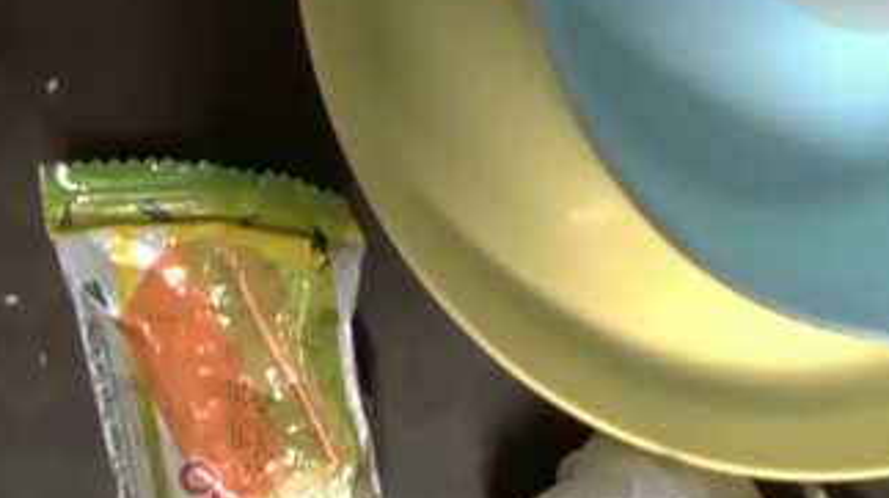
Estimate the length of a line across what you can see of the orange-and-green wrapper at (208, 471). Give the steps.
Physical size ≈ 4.5 cm
Edge pixels: (118, 488), (370, 442)
Size in pixels = √((370 - 118)² + (488 - 442)²) = 256 px
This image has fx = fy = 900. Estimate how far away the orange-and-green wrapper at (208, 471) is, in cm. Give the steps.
Distance from the camera = focal length · physical size / size in pixels = 900 · 4.5 / 256 = 15.8 cm
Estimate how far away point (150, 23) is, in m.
0.15
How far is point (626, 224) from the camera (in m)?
0.16
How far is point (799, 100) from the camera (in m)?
0.16
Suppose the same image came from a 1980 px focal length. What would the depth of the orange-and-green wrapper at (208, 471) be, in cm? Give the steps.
Distance from the camera = focal length · physical size / size in pixels = 1980 · 4.5 / 256 = 34.8 cm
